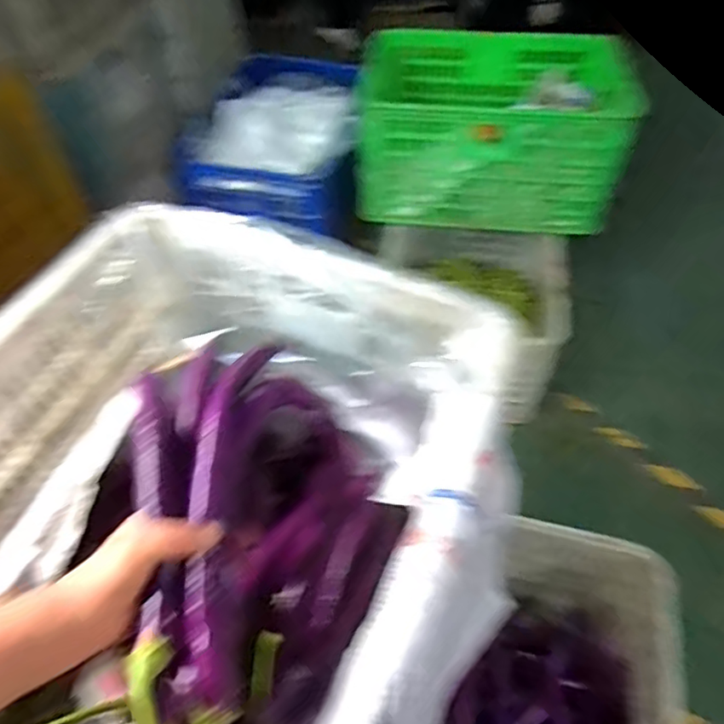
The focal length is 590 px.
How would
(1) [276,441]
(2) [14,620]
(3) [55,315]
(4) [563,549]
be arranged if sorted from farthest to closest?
(4) [563,549] > (1) [276,441] > (3) [55,315] > (2) [14,620]

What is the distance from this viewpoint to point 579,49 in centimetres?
154.1

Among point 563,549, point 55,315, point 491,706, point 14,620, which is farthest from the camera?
point 563,549

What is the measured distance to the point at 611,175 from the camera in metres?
1.375

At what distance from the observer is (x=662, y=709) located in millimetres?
846

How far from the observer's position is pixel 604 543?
0.994 metres

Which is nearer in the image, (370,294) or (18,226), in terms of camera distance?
(370,294)

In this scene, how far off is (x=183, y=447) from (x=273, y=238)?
0.787 feet

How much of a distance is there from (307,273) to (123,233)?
0.184 metres

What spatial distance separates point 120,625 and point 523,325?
1.212 meters

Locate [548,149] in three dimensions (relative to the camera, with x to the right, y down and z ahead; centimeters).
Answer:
(43.6, -49.8, 137.9)

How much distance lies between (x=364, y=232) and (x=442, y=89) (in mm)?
441

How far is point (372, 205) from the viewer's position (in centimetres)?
148.7

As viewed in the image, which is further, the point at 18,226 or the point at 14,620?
the point at 18,226

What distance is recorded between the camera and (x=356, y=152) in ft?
4.723

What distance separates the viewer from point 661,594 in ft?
2.973

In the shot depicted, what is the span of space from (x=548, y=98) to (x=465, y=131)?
1.187 ft

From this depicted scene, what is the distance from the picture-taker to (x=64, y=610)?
0.368 metres

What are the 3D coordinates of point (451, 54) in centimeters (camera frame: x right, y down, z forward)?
(24.1, -82.4, 157.9)

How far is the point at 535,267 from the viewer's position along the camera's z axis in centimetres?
154.8

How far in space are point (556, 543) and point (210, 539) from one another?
771mm

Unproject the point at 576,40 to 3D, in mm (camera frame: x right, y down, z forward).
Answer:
(557, -837, 1530)
